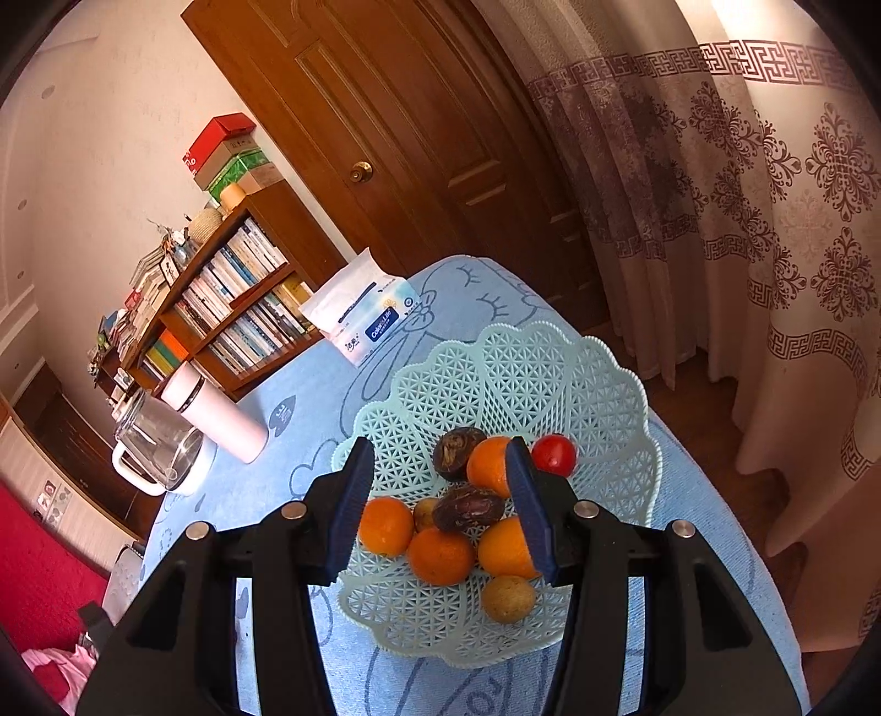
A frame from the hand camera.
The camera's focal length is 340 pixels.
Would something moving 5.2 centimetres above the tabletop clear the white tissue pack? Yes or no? No.
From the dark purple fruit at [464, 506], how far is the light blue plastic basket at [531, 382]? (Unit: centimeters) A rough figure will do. Approx. 11 centimetres.
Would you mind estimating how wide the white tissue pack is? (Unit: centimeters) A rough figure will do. Approx. 12 centimetres.
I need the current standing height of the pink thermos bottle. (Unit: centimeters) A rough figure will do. Approx. 15 centimetres.
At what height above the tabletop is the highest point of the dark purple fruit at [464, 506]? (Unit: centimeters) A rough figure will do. Approx. 5 centimetres.
